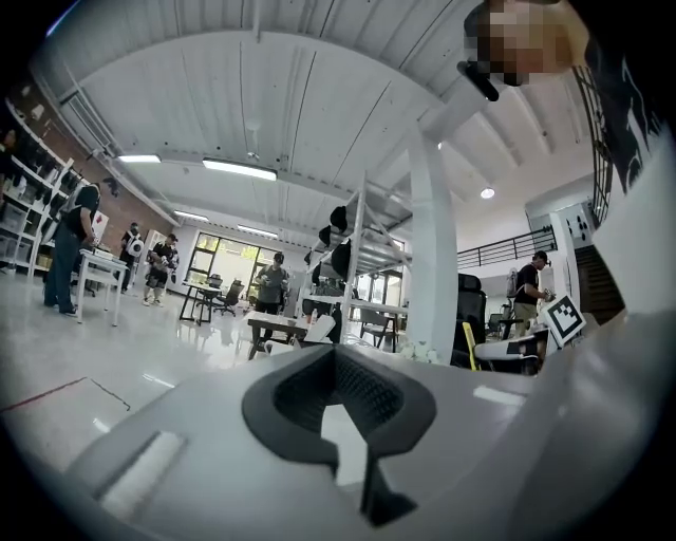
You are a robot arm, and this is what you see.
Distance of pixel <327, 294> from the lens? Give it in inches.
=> Approx. 75.3 in.
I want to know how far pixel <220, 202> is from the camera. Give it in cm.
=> Approx. 358.7 cm.
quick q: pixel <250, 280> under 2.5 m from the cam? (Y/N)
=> N.
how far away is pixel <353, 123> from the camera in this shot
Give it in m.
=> Approx. 1.513 m.
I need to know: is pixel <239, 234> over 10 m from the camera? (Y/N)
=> N.
